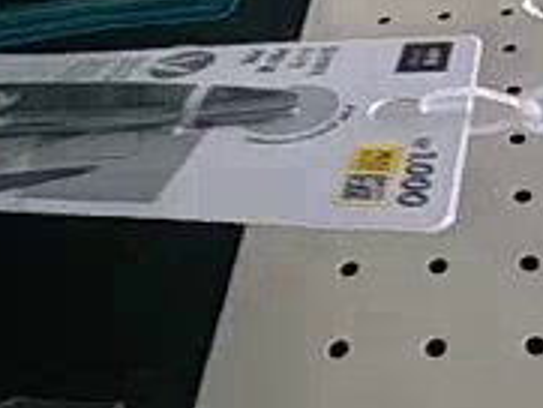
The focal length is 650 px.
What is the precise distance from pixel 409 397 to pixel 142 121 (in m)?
0.101

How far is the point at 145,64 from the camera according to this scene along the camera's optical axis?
177mm

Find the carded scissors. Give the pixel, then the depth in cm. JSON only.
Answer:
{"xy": [76, 115], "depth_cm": 15.3}

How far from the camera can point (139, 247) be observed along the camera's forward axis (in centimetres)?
28.1

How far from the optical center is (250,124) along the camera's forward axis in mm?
138

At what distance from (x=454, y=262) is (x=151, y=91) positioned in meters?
0.108

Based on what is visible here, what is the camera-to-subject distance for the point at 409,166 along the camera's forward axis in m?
0.116

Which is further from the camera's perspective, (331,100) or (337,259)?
(337,259)

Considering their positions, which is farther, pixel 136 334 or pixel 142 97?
pixel 136 334

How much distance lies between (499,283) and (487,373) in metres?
0.031

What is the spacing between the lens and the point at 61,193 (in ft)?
0.432

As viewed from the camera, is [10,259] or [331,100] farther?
[10,259]

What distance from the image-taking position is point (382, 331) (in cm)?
19.5

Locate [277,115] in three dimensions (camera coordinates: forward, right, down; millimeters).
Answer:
(138, 2, -18)

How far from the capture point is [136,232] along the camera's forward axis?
11.29 inches

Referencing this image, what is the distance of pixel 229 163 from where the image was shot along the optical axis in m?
0.129

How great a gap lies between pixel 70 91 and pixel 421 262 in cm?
11.3

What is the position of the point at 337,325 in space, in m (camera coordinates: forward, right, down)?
(0.201, 0.021, 0.037)
